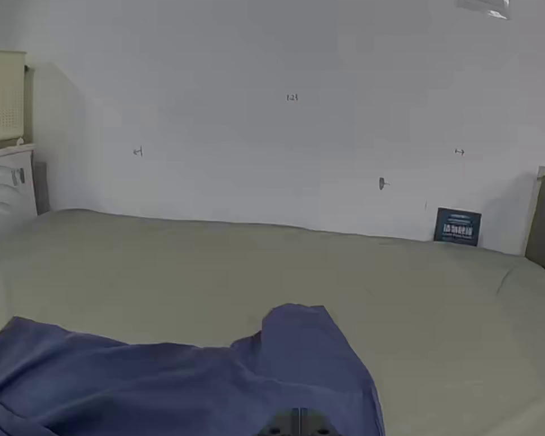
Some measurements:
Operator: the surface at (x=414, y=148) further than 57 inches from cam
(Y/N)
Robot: N.
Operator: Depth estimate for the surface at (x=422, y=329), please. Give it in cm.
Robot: 48.9 centimeters.
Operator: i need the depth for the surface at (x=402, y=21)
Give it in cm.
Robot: 94.6 centimeters.
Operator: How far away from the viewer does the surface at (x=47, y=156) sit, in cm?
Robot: 140.9 centimeters.
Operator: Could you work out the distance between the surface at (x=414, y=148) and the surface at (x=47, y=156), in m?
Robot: 1.697 meters.
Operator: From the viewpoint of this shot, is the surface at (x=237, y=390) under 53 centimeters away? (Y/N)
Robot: Y.
